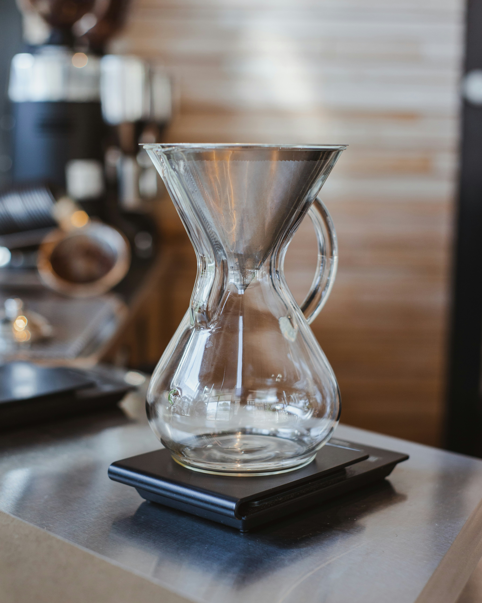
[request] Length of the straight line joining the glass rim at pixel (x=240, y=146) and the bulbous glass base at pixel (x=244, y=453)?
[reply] 0.202 m
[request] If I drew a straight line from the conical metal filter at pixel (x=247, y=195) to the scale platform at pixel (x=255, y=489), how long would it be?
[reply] 0.186 m
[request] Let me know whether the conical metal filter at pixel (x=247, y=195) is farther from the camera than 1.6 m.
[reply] no
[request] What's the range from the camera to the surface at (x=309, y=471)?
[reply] 0.714 m
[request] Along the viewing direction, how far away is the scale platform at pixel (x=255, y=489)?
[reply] 0.679 m
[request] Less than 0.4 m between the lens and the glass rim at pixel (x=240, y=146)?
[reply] no
